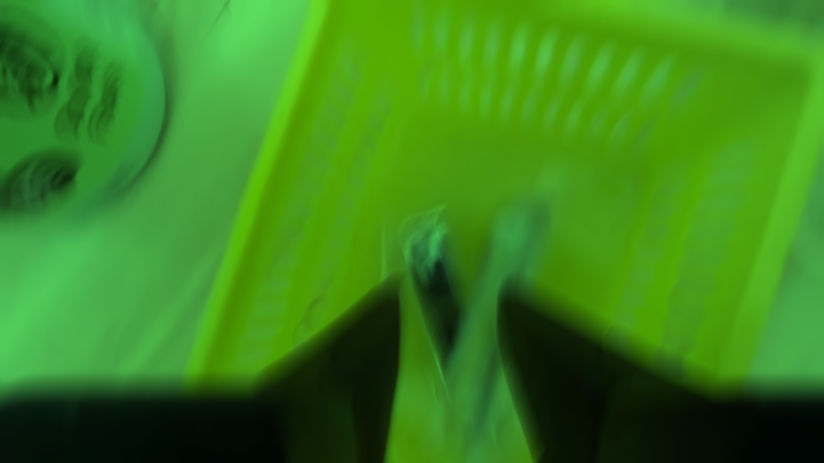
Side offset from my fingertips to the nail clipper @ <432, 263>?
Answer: left 0.5 cm
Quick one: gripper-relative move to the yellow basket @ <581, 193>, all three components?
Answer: right 4.5 cm; up 2.1 cm; forward 3.9 cm
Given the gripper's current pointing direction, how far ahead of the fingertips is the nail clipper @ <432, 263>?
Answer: 2.7 cm
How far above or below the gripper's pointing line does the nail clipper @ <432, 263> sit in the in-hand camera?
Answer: up 0.1 cm
